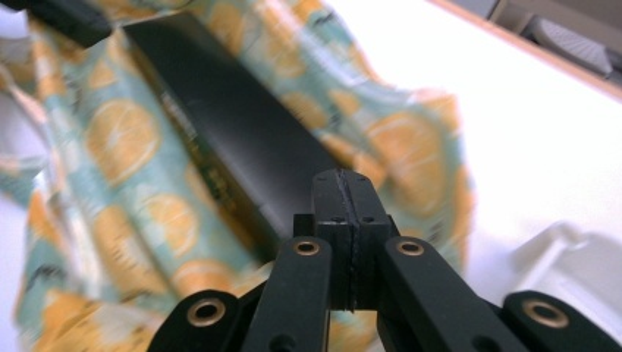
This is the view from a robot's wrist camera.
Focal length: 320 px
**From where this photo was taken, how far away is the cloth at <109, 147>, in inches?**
6.3 inches

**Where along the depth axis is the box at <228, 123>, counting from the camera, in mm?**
164 millimeters

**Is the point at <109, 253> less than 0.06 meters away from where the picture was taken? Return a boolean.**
False

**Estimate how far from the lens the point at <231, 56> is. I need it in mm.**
199 millimeters

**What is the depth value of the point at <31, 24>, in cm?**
18.8 centimeters

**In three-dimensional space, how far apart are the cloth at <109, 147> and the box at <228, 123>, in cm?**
6.0 centimeters

